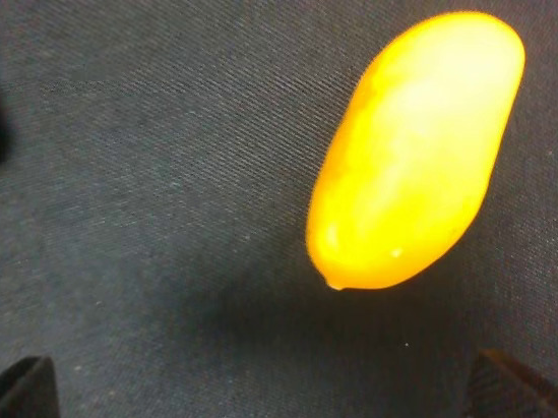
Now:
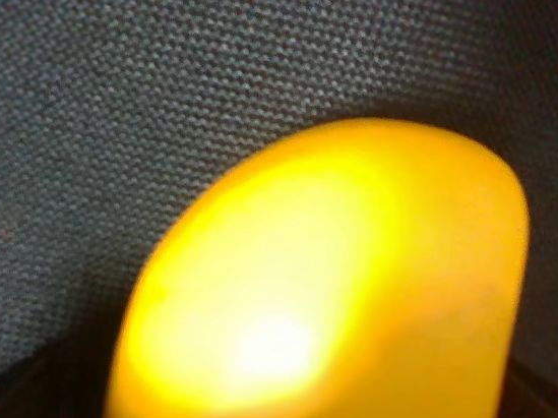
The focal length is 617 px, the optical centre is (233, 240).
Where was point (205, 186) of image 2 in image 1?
[394, 34]
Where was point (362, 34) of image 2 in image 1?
out of view
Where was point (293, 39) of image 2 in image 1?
out of view
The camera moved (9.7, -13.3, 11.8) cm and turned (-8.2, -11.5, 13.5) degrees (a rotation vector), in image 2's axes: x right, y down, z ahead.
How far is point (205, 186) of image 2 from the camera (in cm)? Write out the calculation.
Match in image 1: (394, 34)
Lens distortion: small
Without the rotation = (394, 34) rotated by (8.2, 11.5, -13.5) degrees = (478, -142)
Disparity in y = -142 − 186 = -328 px
Pixels from centre = -142 − 240 = -382 px
Depth = (focal length × move down − pixels from centre × move ahead) ÷ disparity = (617 × (-13.3) − (-382) × 11.8) ÷ (-328) = (-8206.1 − (-4507.6)) ÷ (-328) = -3698.5 ÷ (-328) = 11.3 cm
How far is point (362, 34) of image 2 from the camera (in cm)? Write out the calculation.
Match in image 1: out of view, so can't triangulate
Depth by eye ≈ 11.0 cm
